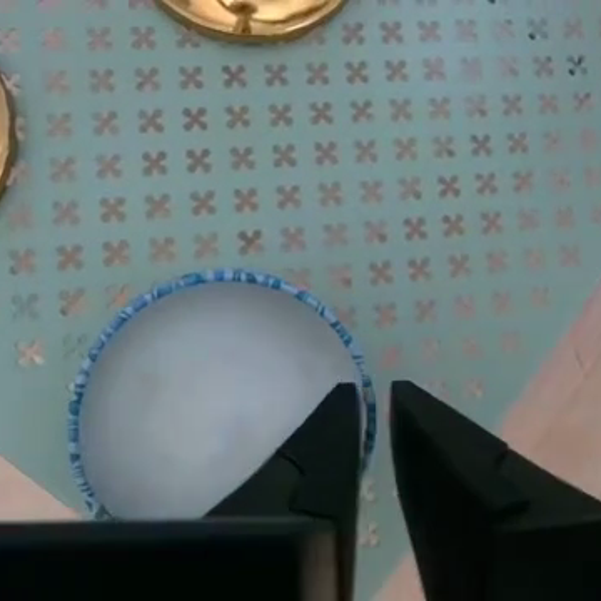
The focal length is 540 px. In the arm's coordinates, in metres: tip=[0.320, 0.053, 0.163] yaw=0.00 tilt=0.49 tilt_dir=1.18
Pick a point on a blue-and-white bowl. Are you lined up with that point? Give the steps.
Blue-and-white bowl: pixel (207, 401)
Going straight down, the gripper lands at: (336, 391)
Offset right in the image: about -0.032 m
Offset up in the image: about -0.002 m
Image right, in the arm's axes = (cos(yaw), sin(yaw)) = (cos(0.00), sin(0.00)) = (1.000, 0.000)
Image up, in the arm's axes = (-sin(yaw), cos(yaw)) = (0.000, 1.000)
Move = offset right * image right + offset up * image up = -0.032 * (1.000, 0.000) + (-0.002) * (0.000, 1.000) = (-0.032, -0.002) m
New position = tip + move = (0.320, 0.053) + (-0.032, -0.002) = (0.288, 0.051) m
Length of the move = sqrt((-0.032)^2 + (-0.002)^2) = 0.032 m
Lined up (within 0.02 m)? 0.032 >= 0.02, so no
